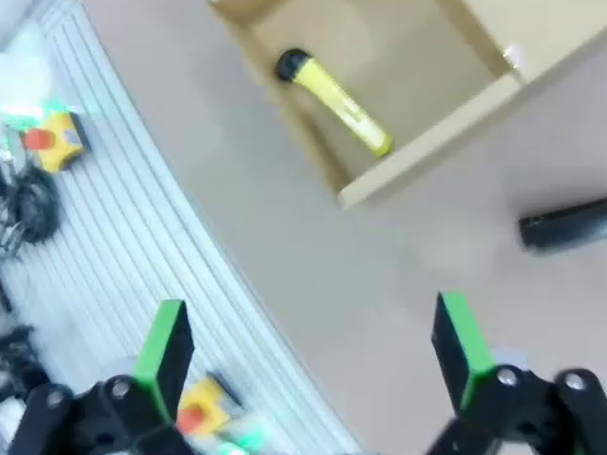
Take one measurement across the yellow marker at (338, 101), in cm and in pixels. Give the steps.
True size ≈ 14.5 cm
Edge pixels: (281, 56), (392, 144)
Size in the image = √((392 - 281)² + (144 - 56)²) = 142 px
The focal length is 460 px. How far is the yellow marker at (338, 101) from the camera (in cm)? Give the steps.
Depth = focal length · true size / size in the image = 460 · 14.5 / 142 = 47.0 cm
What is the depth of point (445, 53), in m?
0.427
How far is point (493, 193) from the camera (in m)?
0.418
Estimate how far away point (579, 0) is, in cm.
30.6
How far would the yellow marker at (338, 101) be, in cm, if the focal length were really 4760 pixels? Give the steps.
Depth = focal length · true size / size in the image = 4760 · 14.5 / 142 = 486.1 cm
